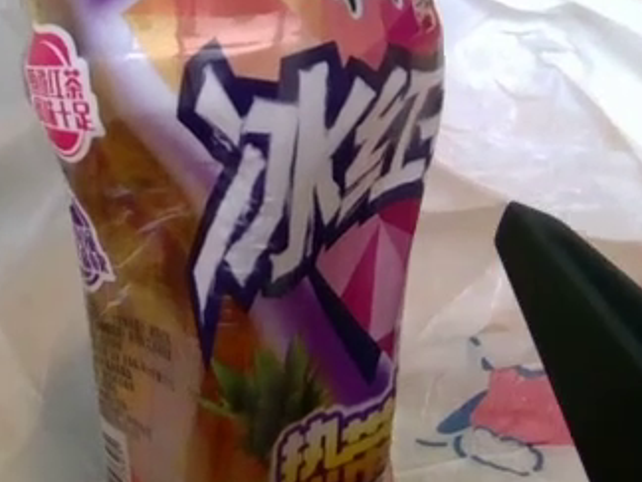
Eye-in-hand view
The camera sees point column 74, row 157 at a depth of 3 in.
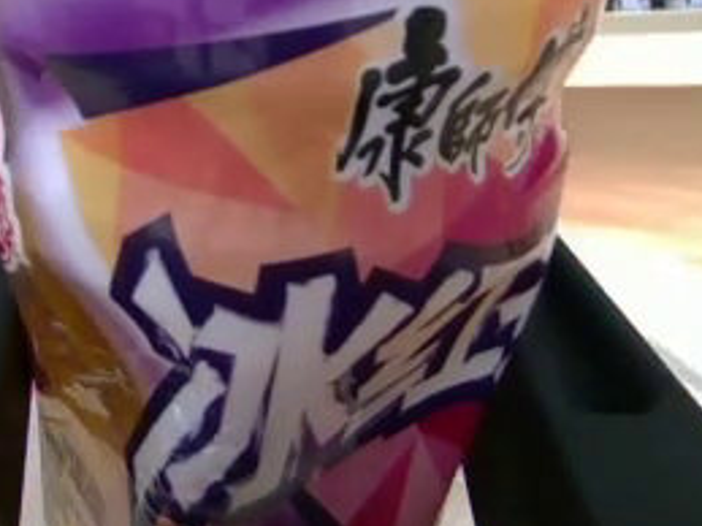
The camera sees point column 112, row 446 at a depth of 3 in.
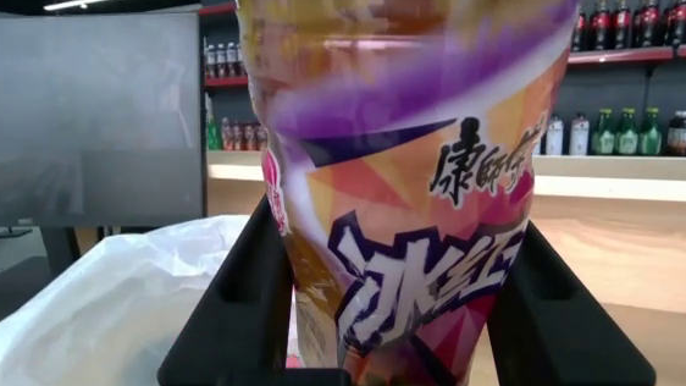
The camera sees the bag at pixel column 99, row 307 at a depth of 13 in.
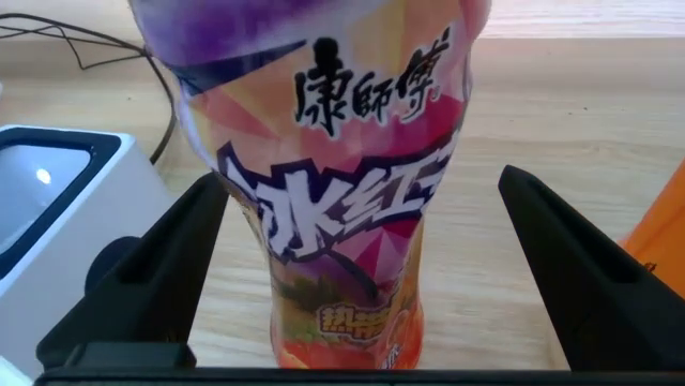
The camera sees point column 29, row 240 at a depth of 6 in.
